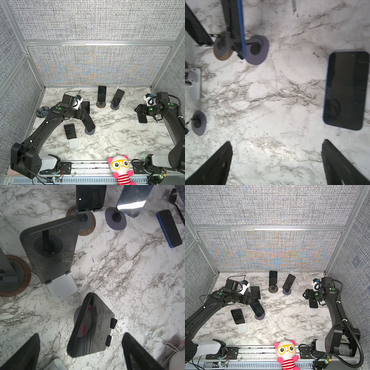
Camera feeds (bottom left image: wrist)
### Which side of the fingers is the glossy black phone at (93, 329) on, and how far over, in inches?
right: 0.7 inches

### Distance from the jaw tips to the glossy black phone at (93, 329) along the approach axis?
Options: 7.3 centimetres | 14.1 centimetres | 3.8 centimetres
3.8 centimetres

